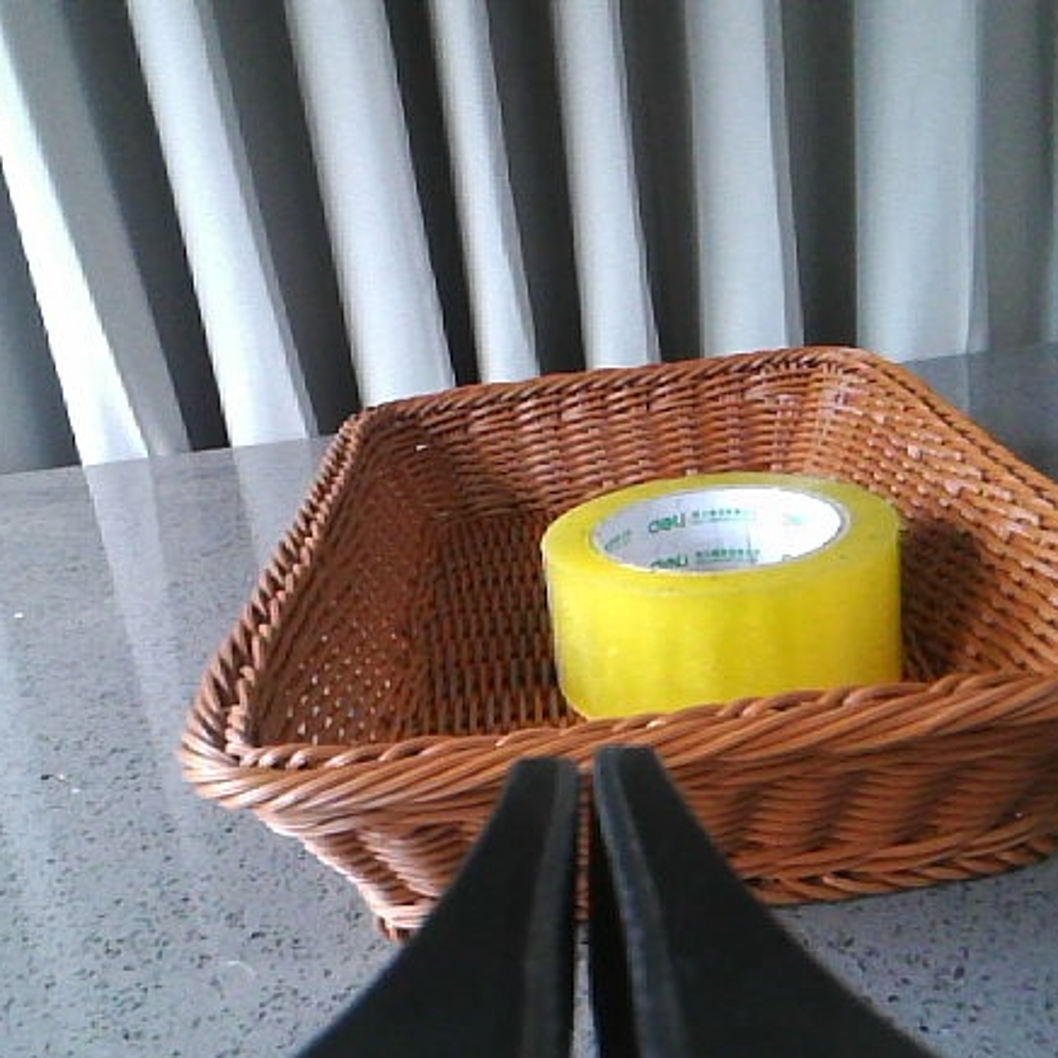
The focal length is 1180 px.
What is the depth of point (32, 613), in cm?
54.0
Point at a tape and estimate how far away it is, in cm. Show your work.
Pixel: (722, 587)
Edge pixels: (551, 609), (897, 566)
Size in pixels = sqrt((897 - 551)^2 + (609 - 566)^2) = 349 px
Physical size: about 10.3 cm
Depth = focal length * physical size / size in pixels = 1180 * 10.3 / 349 = 34.8 cm
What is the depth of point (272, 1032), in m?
0.272
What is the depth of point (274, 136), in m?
0.745
